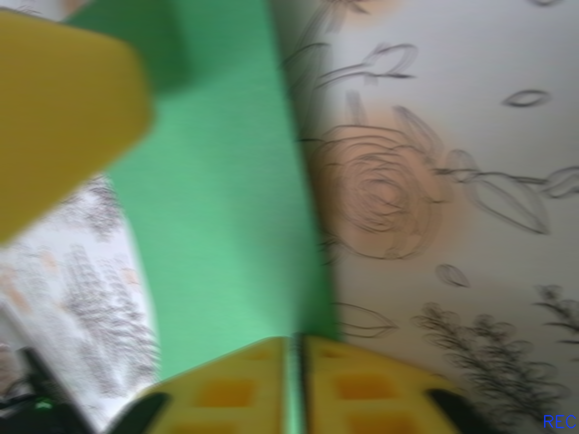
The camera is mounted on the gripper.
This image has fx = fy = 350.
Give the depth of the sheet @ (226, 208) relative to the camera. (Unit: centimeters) Roughly 9.7 cm.
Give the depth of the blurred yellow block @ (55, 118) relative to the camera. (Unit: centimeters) It's 4.7 cm away.
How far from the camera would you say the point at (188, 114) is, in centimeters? Close to 9.4 cm.
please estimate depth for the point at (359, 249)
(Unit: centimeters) 7.2 cm or so.
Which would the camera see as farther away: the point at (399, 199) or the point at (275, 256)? That's the point at (275, 256).
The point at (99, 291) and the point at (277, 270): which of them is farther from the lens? The point at (99, 291), I'd say.
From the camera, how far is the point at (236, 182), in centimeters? 9.1 cm or so.
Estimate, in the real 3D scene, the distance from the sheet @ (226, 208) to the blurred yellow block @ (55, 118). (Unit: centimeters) 5.3 cm
